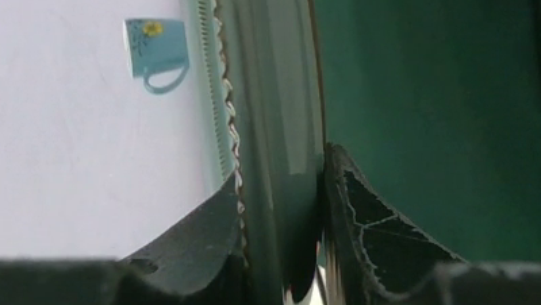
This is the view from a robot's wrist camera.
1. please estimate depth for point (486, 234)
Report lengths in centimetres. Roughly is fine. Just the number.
23
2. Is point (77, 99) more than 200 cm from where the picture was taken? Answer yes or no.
No
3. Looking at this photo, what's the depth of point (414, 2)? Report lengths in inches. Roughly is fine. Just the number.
10
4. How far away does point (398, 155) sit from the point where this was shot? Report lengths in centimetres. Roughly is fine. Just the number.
29
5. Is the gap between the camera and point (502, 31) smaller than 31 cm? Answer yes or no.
Yes
